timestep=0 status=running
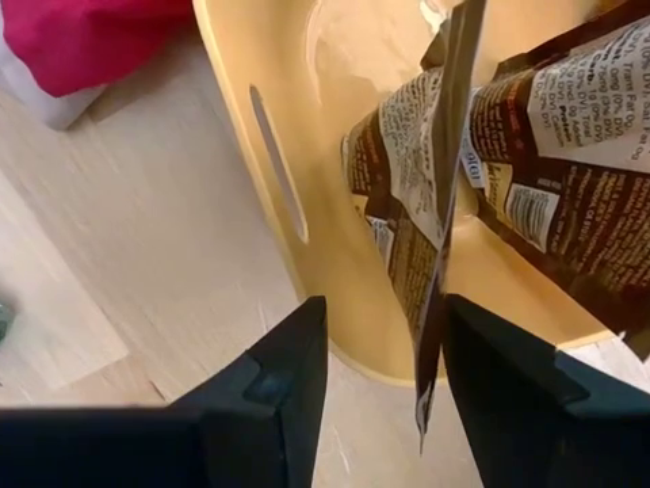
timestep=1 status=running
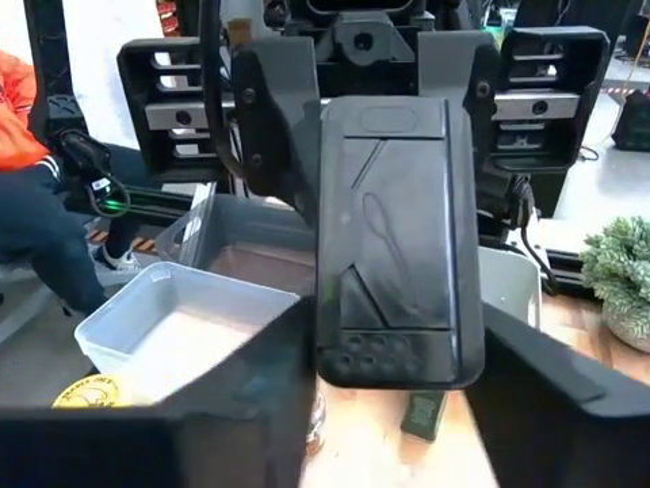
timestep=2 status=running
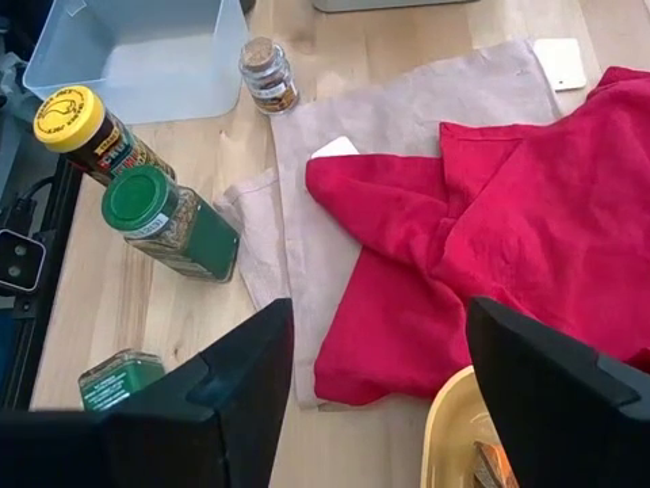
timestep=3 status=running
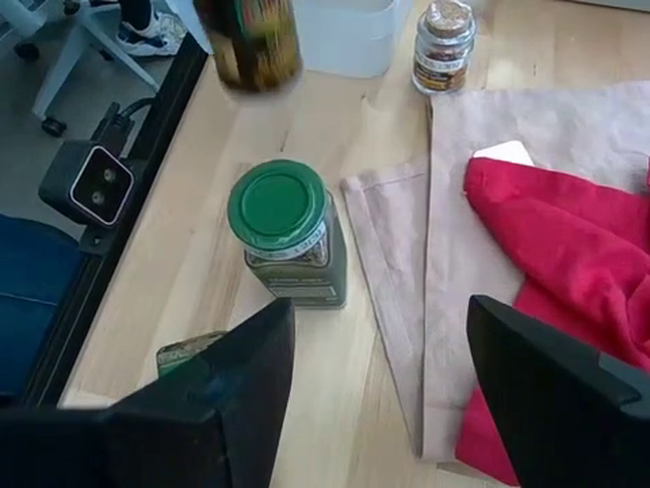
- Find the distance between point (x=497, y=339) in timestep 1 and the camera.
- 8.1 centimetres
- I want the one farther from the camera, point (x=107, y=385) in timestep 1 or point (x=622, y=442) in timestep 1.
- point (x=107, y=385) in timestep 1
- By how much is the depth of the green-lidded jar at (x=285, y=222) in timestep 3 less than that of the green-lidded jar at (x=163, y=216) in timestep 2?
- 7.7 centimetres
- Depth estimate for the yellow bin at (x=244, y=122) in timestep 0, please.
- 10.9 centimetres
